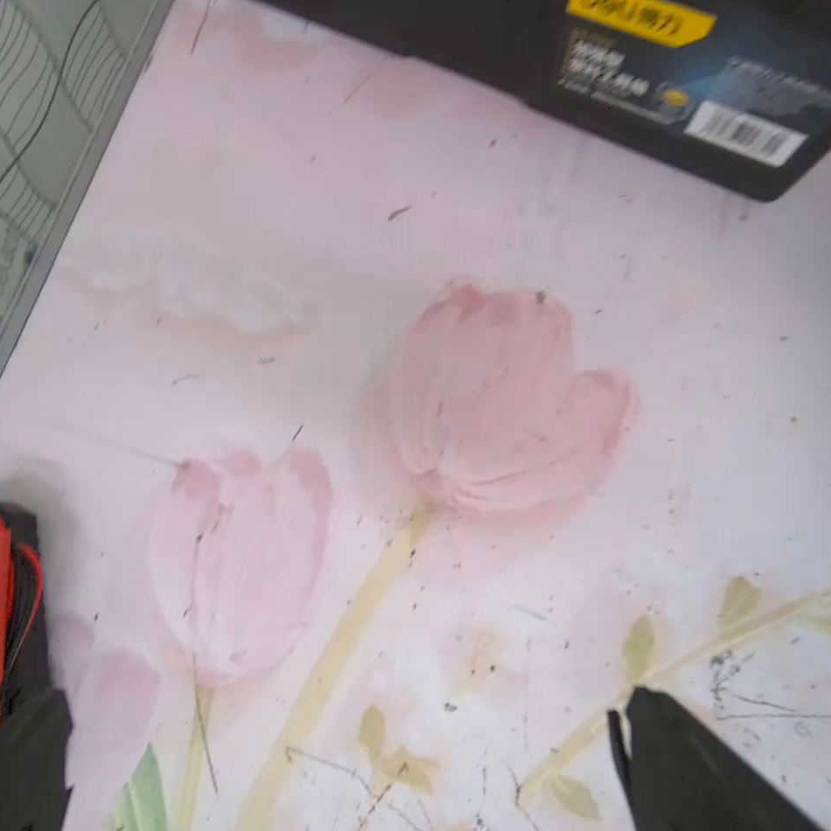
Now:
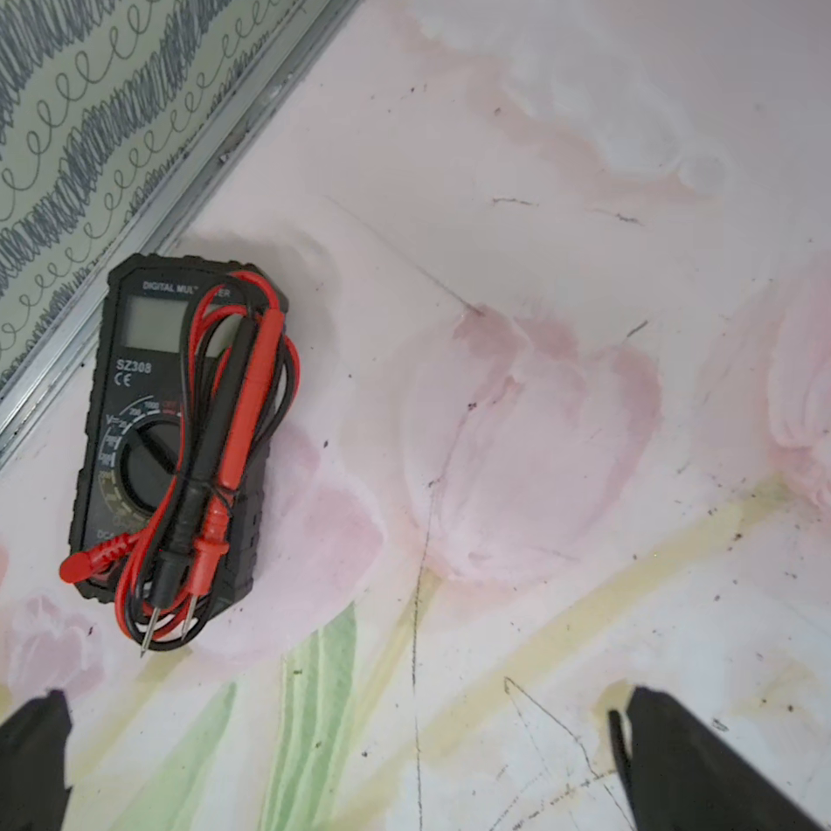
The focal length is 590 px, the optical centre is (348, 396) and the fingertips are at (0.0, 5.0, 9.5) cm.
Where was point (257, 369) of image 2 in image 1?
out of view
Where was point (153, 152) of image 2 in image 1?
out of view
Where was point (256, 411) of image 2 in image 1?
[4, 614]
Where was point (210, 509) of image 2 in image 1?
out of view
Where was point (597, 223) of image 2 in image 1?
[247, 371]
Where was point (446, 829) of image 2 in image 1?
out of view
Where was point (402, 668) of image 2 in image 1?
[204, 781]
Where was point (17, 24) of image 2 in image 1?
out of view
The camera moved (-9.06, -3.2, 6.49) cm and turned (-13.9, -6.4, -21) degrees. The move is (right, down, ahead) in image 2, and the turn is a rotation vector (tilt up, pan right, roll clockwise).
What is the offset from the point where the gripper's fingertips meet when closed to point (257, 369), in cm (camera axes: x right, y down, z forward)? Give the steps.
Match in image 1: out of view, so can't triangulate
Estimated depth ≈ 19.0 cm
Right of the camera = (x - centre x) * depth / focal length = (257 - 348) * 19.0 / 590 = -2.9 cm
Down from the camera = (y - centre y) * depth / focal length = (369 - 396) * 19.0 / 590 = -0.9 cm
From the fingertips = (right, down, depth) - fingertips = (-2.9, -0.9, 19.0) - (0.0, 5.0, 9.5) = (-2.9, -5.9, 9.5) cm
Between the fingers? no
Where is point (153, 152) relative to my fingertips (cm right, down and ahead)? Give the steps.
Match in image 1: out of view, so can't triangulate
Estimated depth ≈ 28.0 cm
Right of the camera ≈ -9.3 cm
Down from the camera ≈ -10.9 cm
From the fingertips = (right, down, depth) - fingertips = (-9.3, -10.9, 28.0) - (0.0, 5.0, 9.5) = (-9.3, -15.9, 18.5) cm
Between the fingers? no
